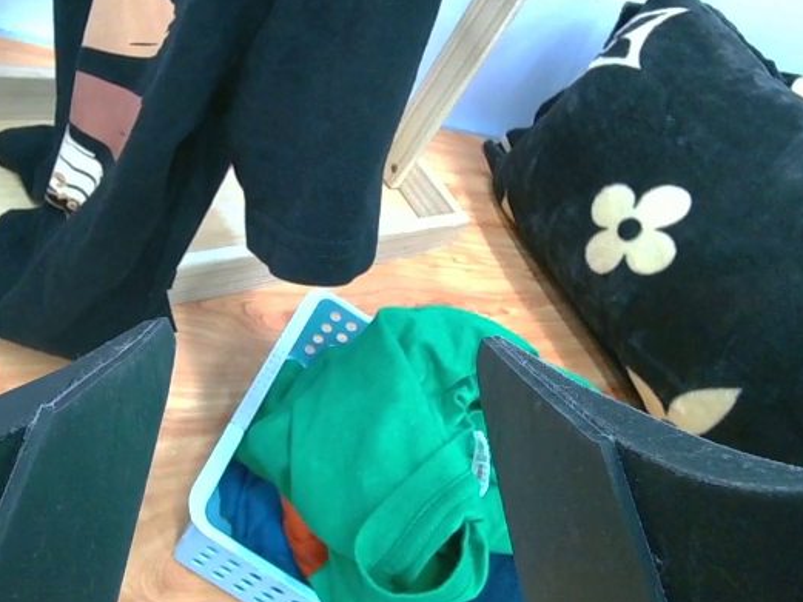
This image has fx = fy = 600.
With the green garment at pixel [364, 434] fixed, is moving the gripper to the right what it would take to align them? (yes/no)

yes

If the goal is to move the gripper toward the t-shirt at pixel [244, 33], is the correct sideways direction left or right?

left

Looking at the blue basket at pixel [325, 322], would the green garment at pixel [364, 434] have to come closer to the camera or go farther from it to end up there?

farther

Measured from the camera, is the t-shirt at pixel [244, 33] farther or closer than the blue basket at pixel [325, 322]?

closer

